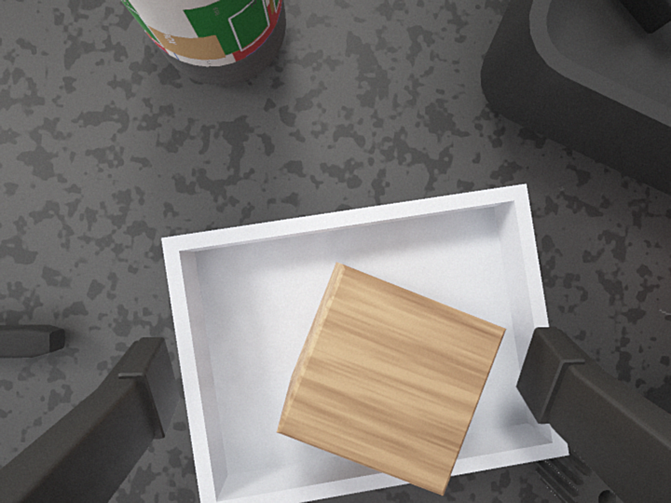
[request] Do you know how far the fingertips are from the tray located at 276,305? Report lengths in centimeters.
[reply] Approx. 4.2 cm.
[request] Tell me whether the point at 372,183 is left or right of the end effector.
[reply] Right.
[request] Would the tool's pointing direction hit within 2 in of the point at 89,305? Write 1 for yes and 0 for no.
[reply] 0
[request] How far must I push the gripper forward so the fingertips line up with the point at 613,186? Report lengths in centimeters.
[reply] Approx. 5.6 cm.
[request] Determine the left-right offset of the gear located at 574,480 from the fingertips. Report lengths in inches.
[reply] Right 3.0 in.
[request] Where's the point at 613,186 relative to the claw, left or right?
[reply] Right.
